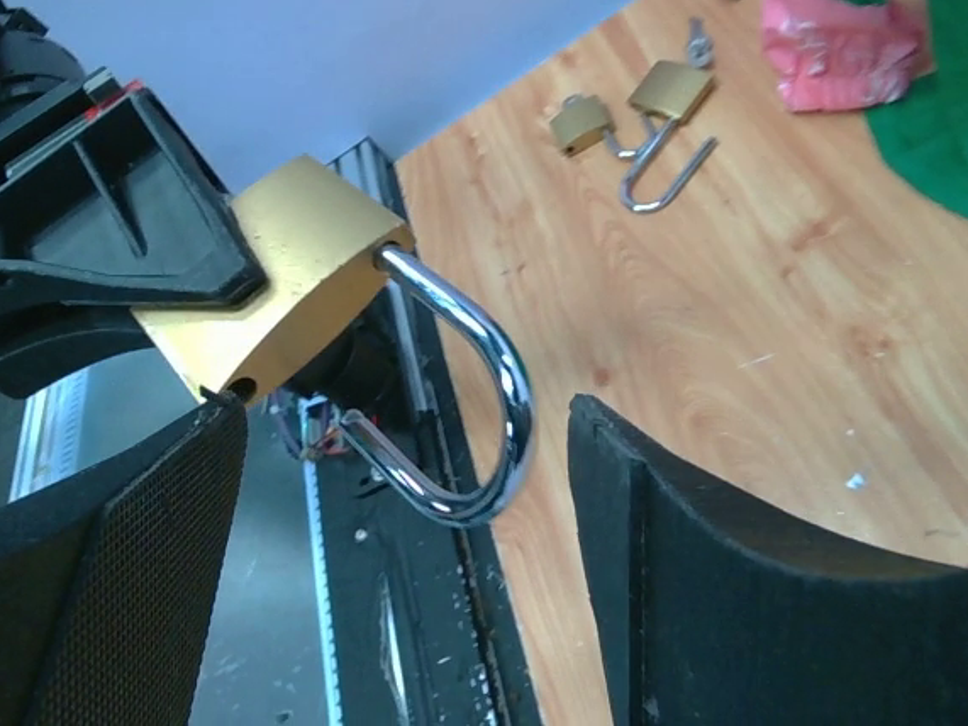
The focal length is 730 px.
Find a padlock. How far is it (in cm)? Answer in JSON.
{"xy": [580, 124], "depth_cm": 63.3}
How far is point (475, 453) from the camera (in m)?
0.555
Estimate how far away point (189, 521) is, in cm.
10.5
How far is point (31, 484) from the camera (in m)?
0.874
